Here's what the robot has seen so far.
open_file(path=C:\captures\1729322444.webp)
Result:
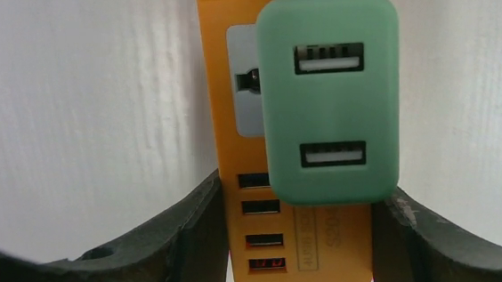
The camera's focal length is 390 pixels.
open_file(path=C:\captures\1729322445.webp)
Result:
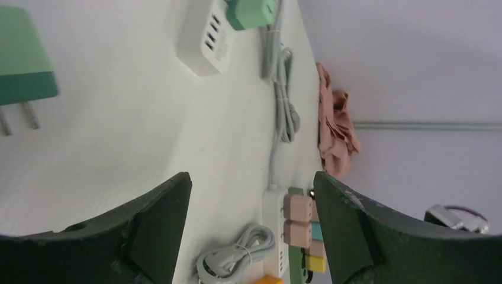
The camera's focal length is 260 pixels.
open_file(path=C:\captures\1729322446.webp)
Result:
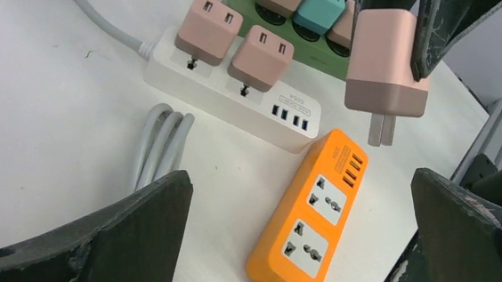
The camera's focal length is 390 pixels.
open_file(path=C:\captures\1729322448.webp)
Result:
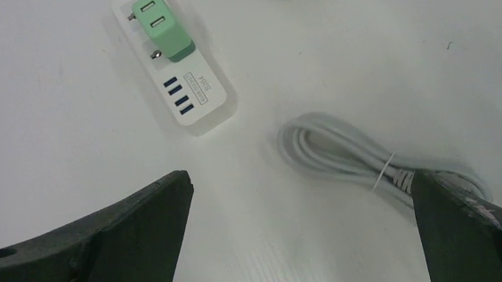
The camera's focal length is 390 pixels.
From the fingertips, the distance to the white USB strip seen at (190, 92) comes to 213 millimeters.
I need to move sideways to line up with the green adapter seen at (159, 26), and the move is 113 millimeters to the left.
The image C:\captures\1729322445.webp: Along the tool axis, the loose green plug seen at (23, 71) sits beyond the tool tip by 27 millimeters.
